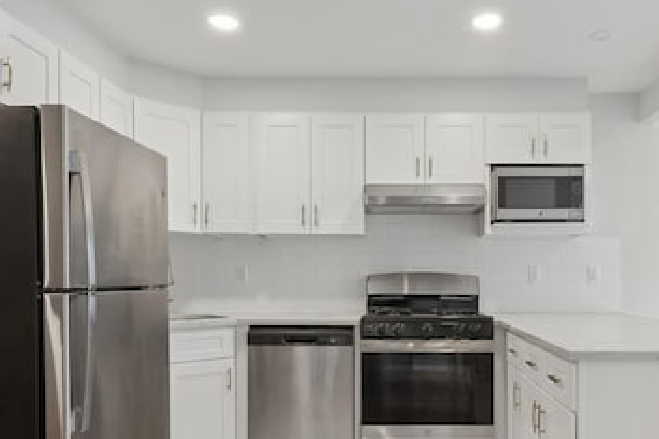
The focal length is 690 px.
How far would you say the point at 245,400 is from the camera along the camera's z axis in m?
3.94

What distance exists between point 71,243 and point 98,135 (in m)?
0.42

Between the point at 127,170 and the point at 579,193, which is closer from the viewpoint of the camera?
the point at 127,170

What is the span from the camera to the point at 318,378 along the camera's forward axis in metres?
3.89

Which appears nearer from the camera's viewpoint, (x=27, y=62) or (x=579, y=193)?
(x=27, y=62)

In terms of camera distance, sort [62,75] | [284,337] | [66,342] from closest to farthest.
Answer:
[66,342]
[62,75]
[284,337]

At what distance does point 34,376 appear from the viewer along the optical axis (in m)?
2.15

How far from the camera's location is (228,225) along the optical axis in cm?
434

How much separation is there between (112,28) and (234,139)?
3.17 ft

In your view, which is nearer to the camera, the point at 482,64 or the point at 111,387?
the point at 111,387

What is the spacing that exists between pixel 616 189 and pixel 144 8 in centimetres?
313

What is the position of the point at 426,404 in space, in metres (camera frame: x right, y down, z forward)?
(0.55, 1.05, 3.80)

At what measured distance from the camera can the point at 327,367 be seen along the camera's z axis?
3889 millimetres

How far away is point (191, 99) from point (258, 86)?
42 centimetres

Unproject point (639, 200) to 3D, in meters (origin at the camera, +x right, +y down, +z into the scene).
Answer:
(2.10, -0.13, 4.55)

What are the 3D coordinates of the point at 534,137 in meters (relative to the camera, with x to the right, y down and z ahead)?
(1.27, -0.50, 4.22)

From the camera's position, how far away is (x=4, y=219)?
2.22 meters

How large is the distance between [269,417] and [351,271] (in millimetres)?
1142

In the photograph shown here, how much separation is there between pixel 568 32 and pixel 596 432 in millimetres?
2166

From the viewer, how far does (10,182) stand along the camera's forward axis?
2.22 m

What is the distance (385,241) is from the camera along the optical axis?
180 inches

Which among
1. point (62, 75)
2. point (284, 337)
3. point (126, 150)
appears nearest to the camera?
point (126, 150)

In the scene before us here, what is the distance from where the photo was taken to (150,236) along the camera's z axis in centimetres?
286
